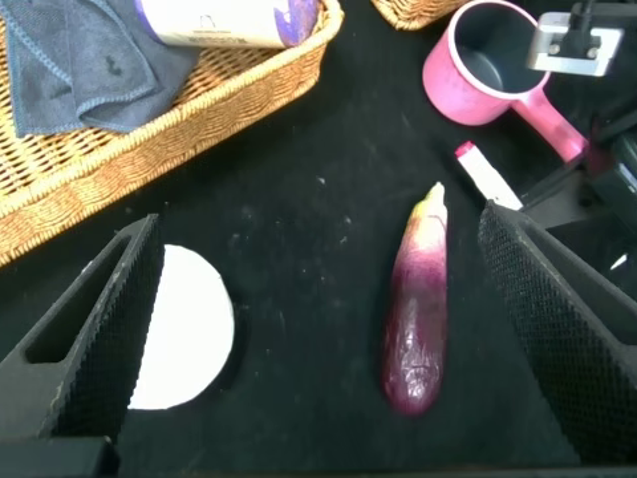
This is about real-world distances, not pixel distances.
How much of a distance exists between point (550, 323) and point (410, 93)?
0.310 meters

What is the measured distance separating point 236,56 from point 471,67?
201 mm

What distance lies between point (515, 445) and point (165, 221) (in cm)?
29.6

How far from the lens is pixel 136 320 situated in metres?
0.093

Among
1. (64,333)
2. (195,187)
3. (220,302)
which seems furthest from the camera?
(195,187)

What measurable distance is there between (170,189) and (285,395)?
0.545ft

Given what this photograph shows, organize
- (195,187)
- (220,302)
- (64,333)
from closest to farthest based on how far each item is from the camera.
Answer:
(64,333), (220,302), (195,187)

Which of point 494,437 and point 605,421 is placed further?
point 494,437

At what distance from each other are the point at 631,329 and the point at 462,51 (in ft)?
1.130

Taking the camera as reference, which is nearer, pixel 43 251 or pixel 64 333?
pixel 64 333

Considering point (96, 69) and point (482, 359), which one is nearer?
point (96, 69)

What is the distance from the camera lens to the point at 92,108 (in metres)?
0.277

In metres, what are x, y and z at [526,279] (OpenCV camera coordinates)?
(0.048, 0.009, 0.104)

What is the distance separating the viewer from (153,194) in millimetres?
301

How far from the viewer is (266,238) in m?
0.312

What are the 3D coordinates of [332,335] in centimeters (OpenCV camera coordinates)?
(0.9, 6.8, 30.5)

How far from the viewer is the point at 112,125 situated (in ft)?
0.940

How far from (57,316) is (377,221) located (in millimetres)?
276

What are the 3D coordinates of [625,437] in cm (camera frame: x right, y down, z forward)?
(5.1, 3.3, 7.5)

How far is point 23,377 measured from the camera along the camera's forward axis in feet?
0.212

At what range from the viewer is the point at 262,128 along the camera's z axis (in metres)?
0.332

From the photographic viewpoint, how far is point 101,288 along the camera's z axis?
8.6 cm

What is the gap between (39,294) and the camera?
0.882 feet
